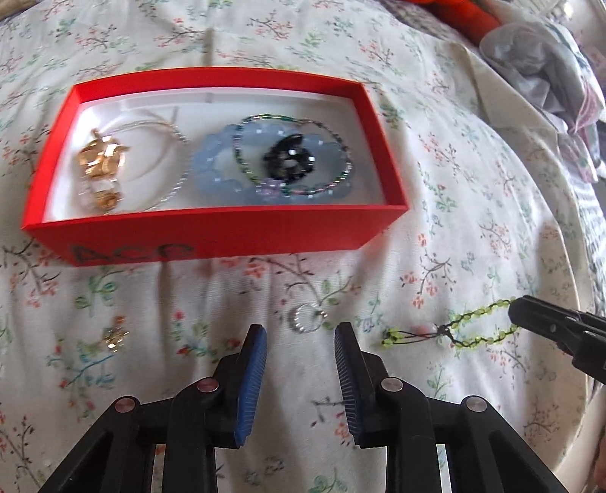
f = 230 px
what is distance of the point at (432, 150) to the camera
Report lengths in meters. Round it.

Estimated at 0.24 m.

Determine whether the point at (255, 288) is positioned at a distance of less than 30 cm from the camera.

yep

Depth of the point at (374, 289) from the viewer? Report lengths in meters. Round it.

Roughly 0.17 m.

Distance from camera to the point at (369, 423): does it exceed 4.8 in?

nope

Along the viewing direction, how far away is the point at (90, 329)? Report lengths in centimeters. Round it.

About 11 cm.

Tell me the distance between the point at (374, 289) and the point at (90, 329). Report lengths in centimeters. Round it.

They're about 17 cm apart.

